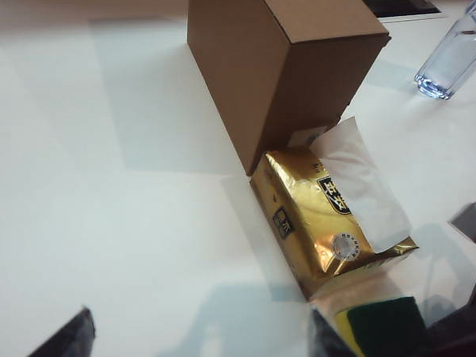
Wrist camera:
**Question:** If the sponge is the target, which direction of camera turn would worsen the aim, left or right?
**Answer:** Left

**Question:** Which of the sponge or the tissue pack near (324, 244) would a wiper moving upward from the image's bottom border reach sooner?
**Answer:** The sponge

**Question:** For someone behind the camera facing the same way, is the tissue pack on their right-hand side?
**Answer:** Yes

